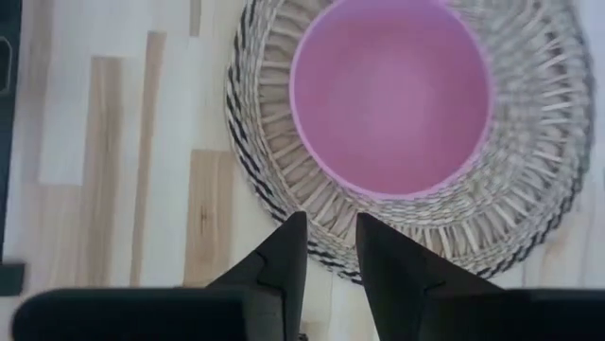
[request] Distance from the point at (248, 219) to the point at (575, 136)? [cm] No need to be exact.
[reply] Approximately 33 cm.
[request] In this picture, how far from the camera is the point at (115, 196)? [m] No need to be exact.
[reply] Approximately 0.26 m.
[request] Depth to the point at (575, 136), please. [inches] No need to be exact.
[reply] Approximately 12 in.
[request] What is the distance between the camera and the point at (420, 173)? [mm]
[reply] Approximately 225 mm.
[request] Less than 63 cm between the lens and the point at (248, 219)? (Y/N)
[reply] Y.
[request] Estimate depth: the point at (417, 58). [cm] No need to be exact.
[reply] Approximately 26 cm.
